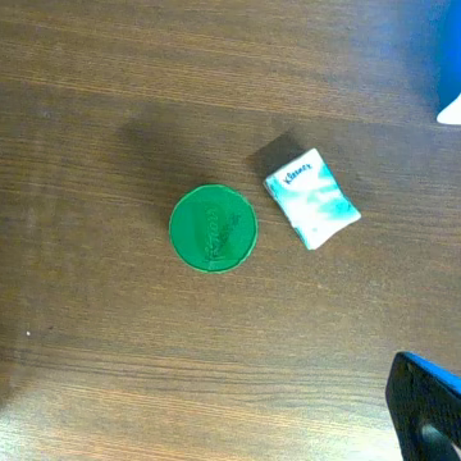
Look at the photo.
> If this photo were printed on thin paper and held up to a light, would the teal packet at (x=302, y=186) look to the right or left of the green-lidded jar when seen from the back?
left
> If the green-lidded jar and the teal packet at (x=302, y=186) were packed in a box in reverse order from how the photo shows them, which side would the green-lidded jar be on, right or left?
right
